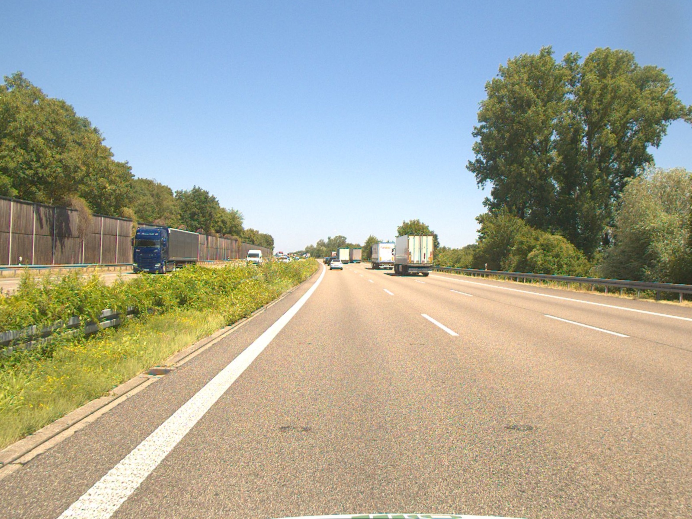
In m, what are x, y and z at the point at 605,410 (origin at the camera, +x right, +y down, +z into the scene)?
(2.78, 1.54, 7.39)

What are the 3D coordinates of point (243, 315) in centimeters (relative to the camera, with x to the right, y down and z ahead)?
(-269, 141, 1842)

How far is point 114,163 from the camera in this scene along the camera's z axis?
256 feet

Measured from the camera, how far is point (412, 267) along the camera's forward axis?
67.7 meters

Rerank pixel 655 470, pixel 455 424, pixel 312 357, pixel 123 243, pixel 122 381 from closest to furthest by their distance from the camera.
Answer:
pixel 655 470 < pixel 455 424 < pixel 122 381 < pixel 312 357 < pixel 123 243

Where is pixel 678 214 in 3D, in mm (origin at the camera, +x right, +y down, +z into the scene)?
(18060, -2323, 37354)

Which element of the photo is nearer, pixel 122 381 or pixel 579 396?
pixel 579 396

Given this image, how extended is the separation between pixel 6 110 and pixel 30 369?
167 ft

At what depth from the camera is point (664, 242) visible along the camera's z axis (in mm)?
35715

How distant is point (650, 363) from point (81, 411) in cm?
830

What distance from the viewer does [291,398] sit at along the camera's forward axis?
8.02m

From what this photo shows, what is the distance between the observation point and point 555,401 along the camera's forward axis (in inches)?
307

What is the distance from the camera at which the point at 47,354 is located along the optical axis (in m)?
9.09

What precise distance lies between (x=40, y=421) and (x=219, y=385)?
2.67 m

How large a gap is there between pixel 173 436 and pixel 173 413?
0.91 metres

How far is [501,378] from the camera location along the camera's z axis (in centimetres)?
936

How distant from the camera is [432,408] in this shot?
7459 mm

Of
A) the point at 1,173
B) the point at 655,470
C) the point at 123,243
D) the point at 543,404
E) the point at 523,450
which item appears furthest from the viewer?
the point at 123,243

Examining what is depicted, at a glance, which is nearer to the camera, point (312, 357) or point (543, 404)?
point (543, 404)

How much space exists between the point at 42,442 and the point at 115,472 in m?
1.46

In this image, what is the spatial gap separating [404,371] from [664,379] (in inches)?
139

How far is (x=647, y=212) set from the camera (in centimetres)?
3711

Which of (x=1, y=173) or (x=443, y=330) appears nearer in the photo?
(x=443, y=330)
